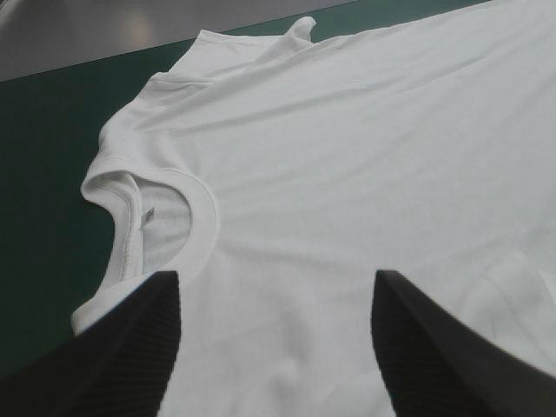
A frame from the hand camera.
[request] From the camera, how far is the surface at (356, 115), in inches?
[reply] 15.9 inches
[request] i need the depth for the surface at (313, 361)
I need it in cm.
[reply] 24.5 centimeters
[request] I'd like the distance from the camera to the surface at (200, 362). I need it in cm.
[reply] 25.3 centimeters
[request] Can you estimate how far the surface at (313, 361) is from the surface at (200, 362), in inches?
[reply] 2.6 inches
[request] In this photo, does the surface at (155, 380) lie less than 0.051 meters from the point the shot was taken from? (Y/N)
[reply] N
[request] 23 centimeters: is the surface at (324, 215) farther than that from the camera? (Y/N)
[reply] Y
